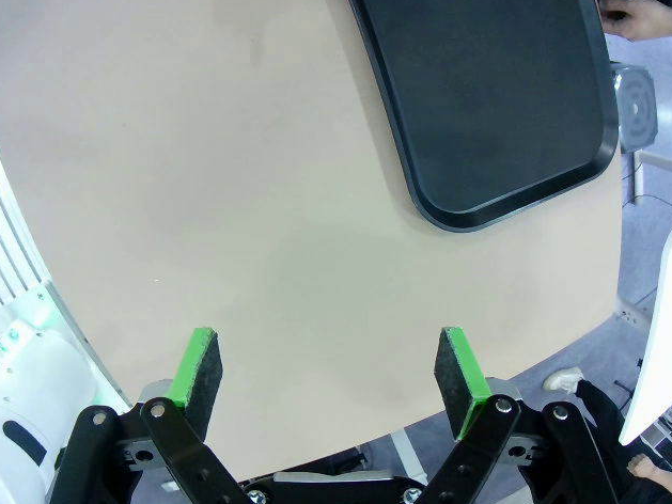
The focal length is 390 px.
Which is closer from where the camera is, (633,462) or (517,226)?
(517,226)

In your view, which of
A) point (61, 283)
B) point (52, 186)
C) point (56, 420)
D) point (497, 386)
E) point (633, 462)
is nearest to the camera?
point (497, 386)

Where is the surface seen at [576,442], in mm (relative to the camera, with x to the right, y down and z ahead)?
(59, 47, 74)

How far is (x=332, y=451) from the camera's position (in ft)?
1.350

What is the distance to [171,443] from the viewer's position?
2.93 inches

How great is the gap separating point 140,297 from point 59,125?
16.1cm

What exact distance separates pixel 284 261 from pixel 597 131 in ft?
1.154

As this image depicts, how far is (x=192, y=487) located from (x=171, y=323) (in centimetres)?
27.7

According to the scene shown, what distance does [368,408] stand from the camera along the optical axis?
0.397 metres

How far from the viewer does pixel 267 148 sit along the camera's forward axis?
28.3 cm

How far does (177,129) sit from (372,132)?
15.0 cm

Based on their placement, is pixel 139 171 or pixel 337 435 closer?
pixel 139 171

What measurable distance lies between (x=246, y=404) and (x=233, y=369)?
0.046m

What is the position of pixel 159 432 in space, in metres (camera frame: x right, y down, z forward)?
(-0.041, 0.042, 0.077)

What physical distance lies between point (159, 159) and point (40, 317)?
0.329 m

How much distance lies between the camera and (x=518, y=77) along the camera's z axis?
29.7 centimetres

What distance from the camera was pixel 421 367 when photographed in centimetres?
39.1

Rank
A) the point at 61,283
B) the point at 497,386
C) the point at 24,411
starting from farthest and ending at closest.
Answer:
the point at 24,411, the point at 61,283, the point at 497,386

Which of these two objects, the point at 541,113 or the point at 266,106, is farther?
the point at 541,113

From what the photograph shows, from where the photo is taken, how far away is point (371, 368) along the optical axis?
377 mm

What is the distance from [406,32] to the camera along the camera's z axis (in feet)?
0.872

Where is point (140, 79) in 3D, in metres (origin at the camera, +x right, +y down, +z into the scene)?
(-0.146, -0.129, 0.242)

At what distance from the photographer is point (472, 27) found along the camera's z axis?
27.3cm
